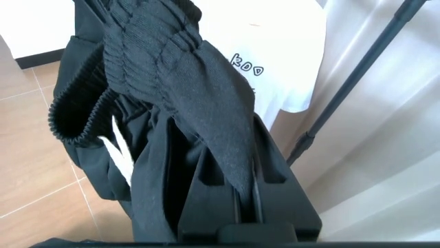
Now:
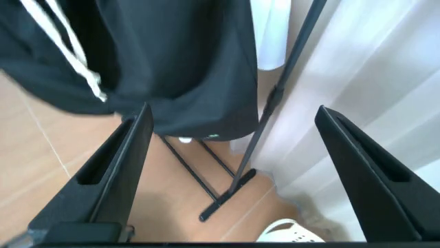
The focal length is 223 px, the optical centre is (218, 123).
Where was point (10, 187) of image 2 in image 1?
[24, 196]
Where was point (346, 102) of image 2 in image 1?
[368, 153]
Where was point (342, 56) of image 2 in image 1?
[367, 110]
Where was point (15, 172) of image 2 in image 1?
[31, 181]
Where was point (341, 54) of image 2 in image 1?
[366, 108]
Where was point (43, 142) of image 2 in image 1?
[62, 154]
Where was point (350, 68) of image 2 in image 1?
[375, 122]
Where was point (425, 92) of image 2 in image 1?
out of view
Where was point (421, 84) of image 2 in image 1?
out of view
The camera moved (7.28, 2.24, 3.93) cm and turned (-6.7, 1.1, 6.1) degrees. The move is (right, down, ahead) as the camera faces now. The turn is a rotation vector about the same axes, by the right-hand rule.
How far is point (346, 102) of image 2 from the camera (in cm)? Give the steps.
Same point in image 1: (368, 153)
Lens distortion: small
With the camera's turn undone = (368, 153) rotated by (6.7, -1.1, -6.1) degrees = (362, 111)
Disparity in x = 362 - 346 = 16 px
Pixels from centre = 362 - 218 = 144 px
Depth = (focal length * move right - pixels from centre * move ahead) / disparity = (223 * 7.28 - 144 * 3.93) / 16 = (1623.44 - 565.92) / 16 = 1057.52 / 16 = 66.1 cm
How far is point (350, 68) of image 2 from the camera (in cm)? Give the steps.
Same point in image 1: (375, 122)
Lens distortion: small
With the camera's turn undone = (375, 122) rotated by (6.7, -1.1, -6.1) degrees = (368, 80)
Disparity in x = 368 - 350 = 18 px
Pixels from centre = 368 - 218 = 150 px
Depth = (focal length * move right - pixels from centre * move ahead) / disparity = (223 * 7.28 - 150 * 3.93) / 18 = (1623.44 - 589.5) / 18 = 1033.94 / 18 = 57.4 cm
